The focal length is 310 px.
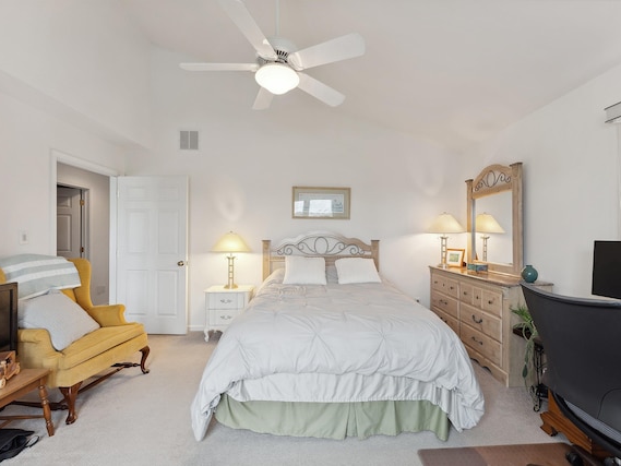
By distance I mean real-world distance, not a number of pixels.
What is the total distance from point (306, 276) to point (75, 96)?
293 centimetres

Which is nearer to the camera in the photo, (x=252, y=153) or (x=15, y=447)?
(x=15, y=447)

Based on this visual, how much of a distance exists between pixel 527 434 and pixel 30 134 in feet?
15.6

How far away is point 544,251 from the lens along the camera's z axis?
279 cm

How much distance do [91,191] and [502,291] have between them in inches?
237

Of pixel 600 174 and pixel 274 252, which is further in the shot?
pixel 274 252

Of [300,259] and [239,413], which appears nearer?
[239,413]

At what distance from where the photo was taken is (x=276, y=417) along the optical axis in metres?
2.05

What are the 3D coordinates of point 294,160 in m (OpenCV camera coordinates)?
(-0.23, -1.04, 4.42)

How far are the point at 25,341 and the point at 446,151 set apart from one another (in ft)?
16.4

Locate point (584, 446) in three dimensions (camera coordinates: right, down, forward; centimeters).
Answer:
(173, 135, 184)

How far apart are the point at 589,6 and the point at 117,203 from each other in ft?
16.6

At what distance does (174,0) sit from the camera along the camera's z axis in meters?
3.38

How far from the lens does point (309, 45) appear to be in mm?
3430

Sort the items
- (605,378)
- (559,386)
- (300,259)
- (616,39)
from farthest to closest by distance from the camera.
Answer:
(300,259), (616,39), (559,386), (605,378)

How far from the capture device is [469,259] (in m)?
3.89

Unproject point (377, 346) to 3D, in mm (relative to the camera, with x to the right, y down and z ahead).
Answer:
(442, 747, 1992)

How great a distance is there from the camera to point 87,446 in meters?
2.06

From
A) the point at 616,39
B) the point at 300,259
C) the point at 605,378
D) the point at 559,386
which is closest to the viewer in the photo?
the point at 605,378

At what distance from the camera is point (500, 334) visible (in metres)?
2.73

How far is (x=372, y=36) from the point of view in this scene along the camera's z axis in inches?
106

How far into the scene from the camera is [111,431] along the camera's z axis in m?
2.22

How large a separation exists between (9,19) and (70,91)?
631 mm
